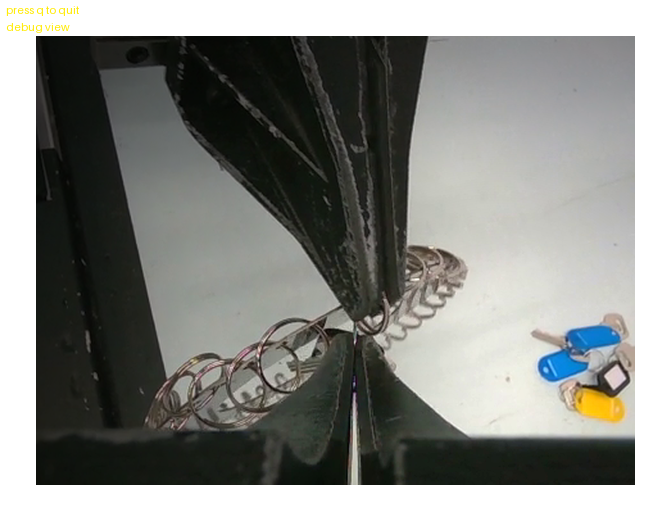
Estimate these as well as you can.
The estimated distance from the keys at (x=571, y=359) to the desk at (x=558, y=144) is 218 millimetres.
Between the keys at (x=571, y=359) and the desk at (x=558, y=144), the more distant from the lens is the desk.
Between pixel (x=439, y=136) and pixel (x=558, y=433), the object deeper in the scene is pixel (x=439, y=136).
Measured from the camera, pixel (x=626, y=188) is 489 millimetres away.
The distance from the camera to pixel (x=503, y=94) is 499 millimetres.
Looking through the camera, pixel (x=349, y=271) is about 126 millimetres away.
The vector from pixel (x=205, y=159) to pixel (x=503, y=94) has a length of 297 millimetres.
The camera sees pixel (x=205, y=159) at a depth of 406 millimetres.
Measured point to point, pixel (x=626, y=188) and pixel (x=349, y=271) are 469 millimetres apart.
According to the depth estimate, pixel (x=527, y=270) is 430 millimetres from the camera.
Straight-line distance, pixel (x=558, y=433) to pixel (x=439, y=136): 275 millimetres.
